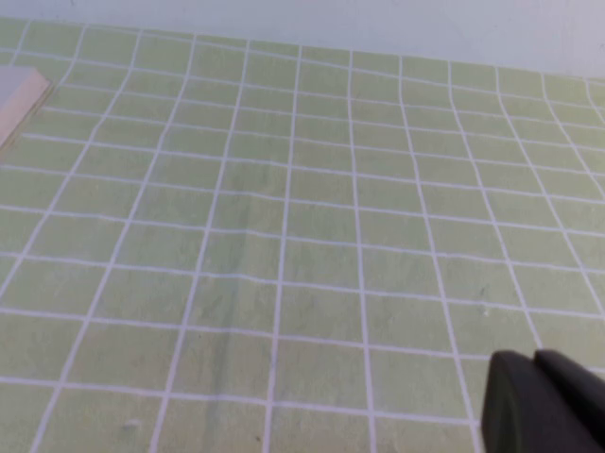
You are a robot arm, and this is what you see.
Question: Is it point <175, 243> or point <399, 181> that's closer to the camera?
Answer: Point <175, 243>

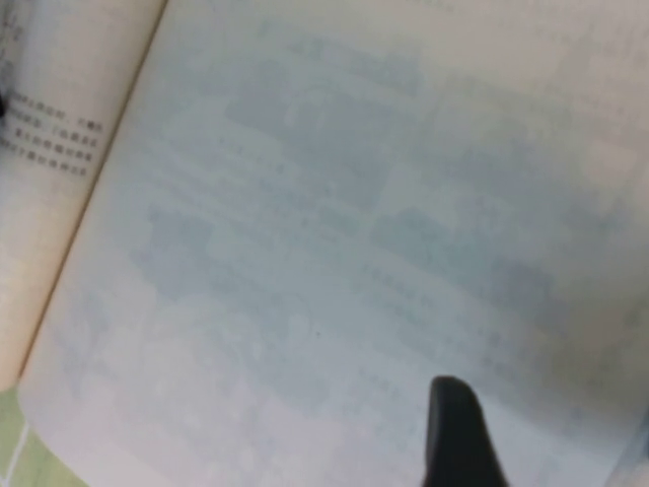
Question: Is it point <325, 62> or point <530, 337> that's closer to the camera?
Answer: Point <530, 337>

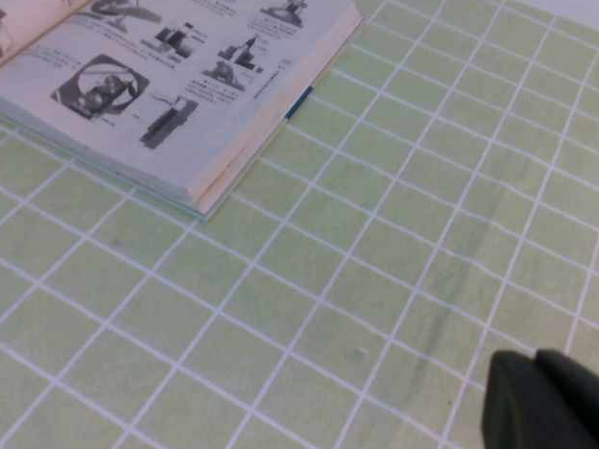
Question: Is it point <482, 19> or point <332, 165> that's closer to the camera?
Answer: Point <332, 165>

